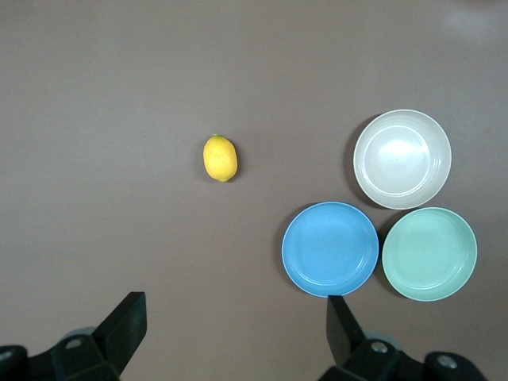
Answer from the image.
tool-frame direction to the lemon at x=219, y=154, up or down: up
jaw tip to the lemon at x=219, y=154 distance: 0.414 metres
